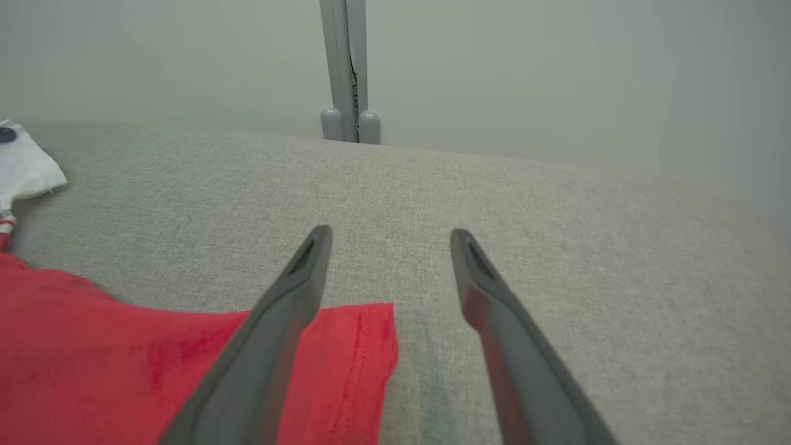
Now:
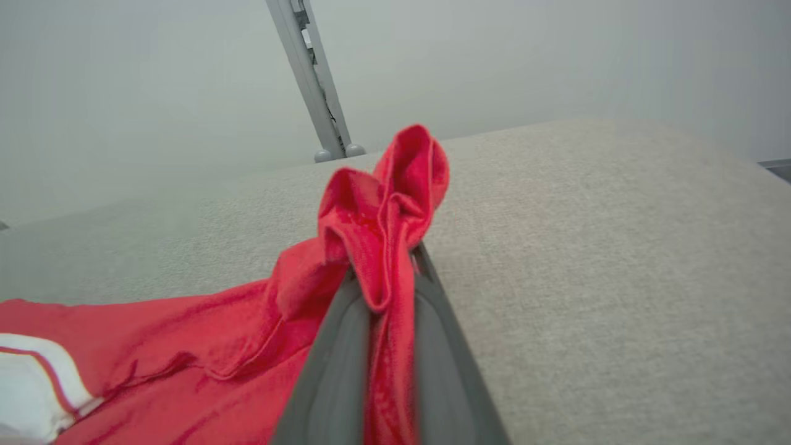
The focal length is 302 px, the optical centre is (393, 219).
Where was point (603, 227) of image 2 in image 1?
[690, 384]
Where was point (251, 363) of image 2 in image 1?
out of view
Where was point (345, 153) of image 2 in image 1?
[357, 119]
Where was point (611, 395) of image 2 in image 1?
out of view
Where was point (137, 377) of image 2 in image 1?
out of view
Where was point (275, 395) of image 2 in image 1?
out of view
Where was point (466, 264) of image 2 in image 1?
hidden
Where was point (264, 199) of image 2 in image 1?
[246, 189]
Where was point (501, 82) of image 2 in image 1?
[559, 88]
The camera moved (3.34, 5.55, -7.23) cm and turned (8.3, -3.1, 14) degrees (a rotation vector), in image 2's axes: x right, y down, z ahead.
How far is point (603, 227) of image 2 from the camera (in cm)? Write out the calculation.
In image 1: (690, 384)
Lens distortion: too large to triangulate
Depth by eye ≈ 19.1 cm
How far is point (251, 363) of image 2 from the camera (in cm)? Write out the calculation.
In image 1: out of view, so can't triangulate
Depth by eye ≈ 14.8 cm
